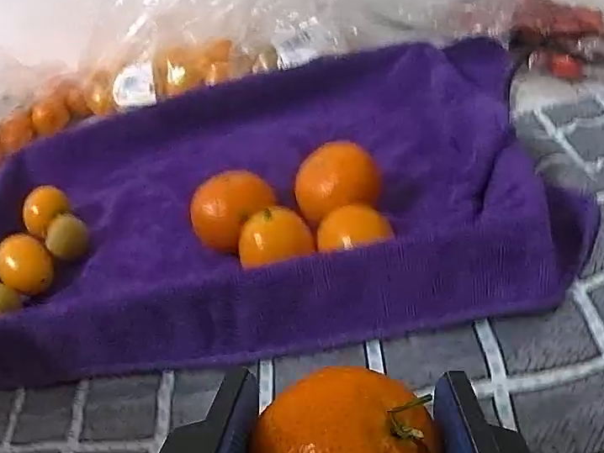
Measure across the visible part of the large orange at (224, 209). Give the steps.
Physical size ≈ 4.0 cm
Edge pixels: (201, 240), (253, 173)
Apparent size = √((253 − 201)² + (240 − 173)²) = 85 px
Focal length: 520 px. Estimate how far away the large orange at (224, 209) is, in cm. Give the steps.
Distance = focal length × physical size / apparent size = 520 × 4.0 / 85 = 24.5 cm
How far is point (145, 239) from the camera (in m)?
0.270
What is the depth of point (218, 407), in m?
0.099
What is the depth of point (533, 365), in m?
0.169
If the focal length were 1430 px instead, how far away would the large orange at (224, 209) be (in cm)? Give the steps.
Distance = focal length × physical size / apparent size = 1430 × 4.0 / 85 = 67.3 cm
